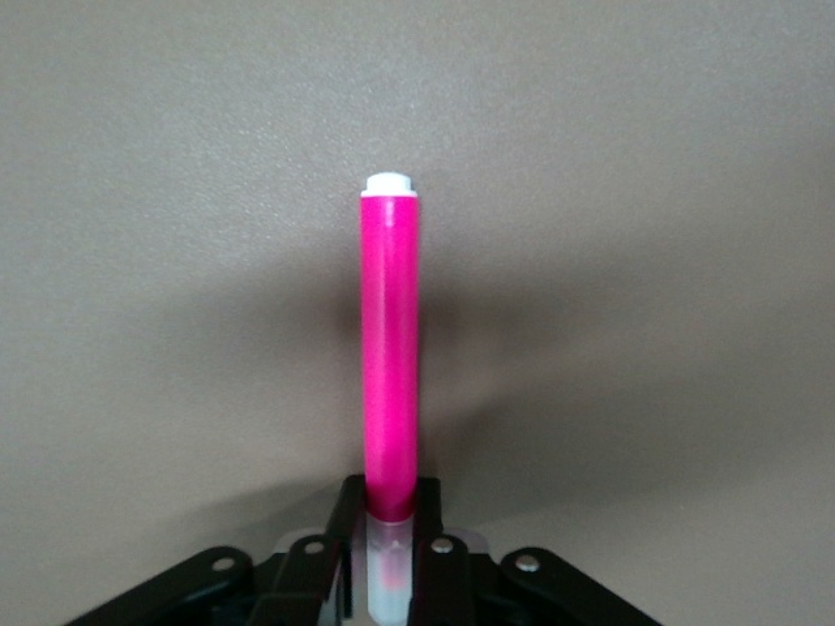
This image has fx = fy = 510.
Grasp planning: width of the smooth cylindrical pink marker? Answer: Around 14 millimeters.
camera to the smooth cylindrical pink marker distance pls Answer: Around 120 millimeters.
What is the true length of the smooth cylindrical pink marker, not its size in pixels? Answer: Around 94 millimeters.
